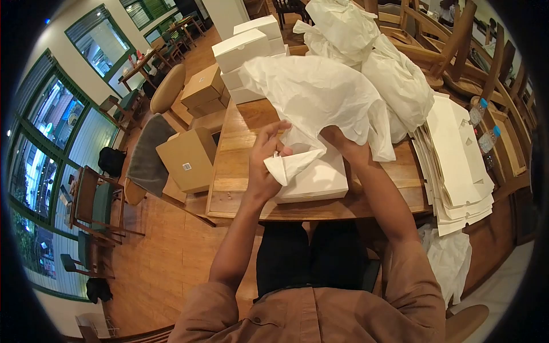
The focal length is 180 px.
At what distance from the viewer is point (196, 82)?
0.943 metres

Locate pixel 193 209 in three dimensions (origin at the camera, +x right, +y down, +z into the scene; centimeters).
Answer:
(-44.7, 22.0, 87.9)

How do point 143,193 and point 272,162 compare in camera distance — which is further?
point 143,193

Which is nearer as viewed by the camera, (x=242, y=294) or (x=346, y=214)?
(x=346, y=214)

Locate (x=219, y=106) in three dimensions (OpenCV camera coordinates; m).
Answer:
(-0.330, -0.379, 0.973)

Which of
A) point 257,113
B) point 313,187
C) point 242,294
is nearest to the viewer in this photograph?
point 313,187

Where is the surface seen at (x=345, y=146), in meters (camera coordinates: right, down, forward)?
(0.129, -0.043, 0.303)

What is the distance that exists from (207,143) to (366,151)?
2.004 feet

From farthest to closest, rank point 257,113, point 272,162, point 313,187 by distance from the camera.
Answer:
point 257,113 → point 313,187 → point 272,162

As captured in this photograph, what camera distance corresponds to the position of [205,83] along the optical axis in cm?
87.2

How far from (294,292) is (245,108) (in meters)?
0.583

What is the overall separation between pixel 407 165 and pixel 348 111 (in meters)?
0.263

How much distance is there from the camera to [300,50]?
743mm

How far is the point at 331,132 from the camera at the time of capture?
0.307 meters

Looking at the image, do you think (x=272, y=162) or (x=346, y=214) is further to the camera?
(x=346, y=214)

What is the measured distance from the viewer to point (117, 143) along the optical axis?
205.9 centimetres

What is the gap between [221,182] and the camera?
1.573ft

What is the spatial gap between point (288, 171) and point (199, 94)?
91.0cm

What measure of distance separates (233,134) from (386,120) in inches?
17.43

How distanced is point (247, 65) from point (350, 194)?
1.183 feet

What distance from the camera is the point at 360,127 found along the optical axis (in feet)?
0.948

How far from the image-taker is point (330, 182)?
34.0 centimetres

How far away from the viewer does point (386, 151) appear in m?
0.265
